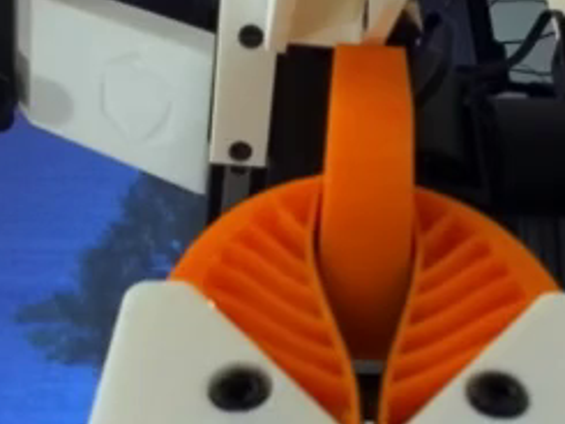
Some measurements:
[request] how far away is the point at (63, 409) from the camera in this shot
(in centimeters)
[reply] Its depth is about 204.8 cm.
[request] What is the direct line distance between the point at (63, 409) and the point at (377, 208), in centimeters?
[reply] Close to 203.2 cm.
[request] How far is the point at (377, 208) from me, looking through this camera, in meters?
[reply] 0.139 m.
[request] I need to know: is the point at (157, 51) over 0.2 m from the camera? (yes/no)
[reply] Yes
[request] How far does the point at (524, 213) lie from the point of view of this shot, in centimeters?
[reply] That's 42.1 cm.
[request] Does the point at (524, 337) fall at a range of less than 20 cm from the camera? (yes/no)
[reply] Yes
